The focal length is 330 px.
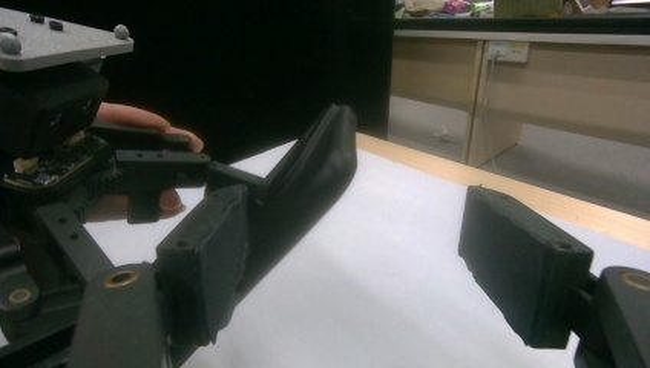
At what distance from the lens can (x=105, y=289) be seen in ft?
0.20

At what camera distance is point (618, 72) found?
4.047 feet

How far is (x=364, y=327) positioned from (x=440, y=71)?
1.72 metres

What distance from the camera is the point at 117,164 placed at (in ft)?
0.55

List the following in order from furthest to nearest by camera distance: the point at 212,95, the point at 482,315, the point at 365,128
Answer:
the point at 365,128, the point at 212,95, the point at 482,315

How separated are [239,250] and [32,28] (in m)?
0.12

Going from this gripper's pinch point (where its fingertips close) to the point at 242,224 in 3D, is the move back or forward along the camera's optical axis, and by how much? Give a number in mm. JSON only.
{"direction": "back", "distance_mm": 20}

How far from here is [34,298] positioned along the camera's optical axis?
10.5cm

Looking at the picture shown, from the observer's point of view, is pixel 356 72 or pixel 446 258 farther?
pixel 356 72

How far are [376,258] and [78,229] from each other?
0.26m

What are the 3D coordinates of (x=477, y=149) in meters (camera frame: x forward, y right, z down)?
(1.787, 0.820, -0.188)

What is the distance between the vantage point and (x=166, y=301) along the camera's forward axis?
0.07 meters

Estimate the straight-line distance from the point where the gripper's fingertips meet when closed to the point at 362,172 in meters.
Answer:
0.39

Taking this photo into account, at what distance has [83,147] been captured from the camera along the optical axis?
15.7 centimetres

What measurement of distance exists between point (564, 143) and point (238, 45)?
2.00m

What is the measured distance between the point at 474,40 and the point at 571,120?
548mm

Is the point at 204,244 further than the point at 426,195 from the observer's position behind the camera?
No

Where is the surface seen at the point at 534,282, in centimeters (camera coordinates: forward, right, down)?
(7.8, 5.0, 2.3)

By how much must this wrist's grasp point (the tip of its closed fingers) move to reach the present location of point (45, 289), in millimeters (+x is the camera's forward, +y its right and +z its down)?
(2, -105, 29)

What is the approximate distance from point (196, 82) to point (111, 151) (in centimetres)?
110.9

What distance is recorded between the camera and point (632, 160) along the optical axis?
1.81 meters

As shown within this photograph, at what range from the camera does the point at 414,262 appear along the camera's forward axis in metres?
0.33

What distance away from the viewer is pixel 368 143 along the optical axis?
0.64 metres

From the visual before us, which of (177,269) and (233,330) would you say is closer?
(177,269)

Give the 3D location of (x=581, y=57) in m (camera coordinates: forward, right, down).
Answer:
(1.291, 1.002, -0.496)

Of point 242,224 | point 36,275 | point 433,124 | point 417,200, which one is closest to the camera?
point 242,224

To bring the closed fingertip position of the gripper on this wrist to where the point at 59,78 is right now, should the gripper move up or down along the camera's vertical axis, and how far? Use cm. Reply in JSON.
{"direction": "up", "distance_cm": 4.8}
